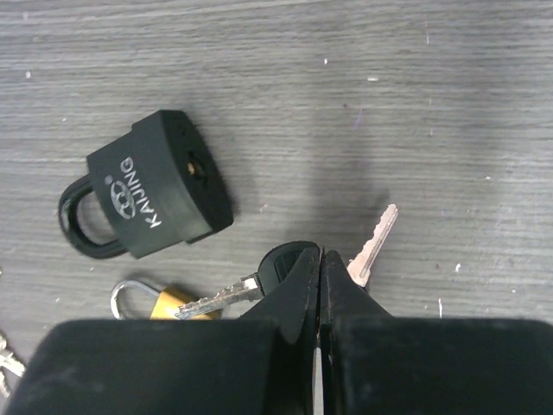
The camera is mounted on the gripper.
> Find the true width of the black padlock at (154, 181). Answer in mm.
That'd be about 50 millimeters.
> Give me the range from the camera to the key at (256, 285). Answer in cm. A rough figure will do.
It's roughly 15 centimeters from the lens.
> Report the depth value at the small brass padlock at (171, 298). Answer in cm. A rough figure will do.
That's 19 centimeters.
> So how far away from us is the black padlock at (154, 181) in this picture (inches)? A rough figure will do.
Maybe 6 inches.
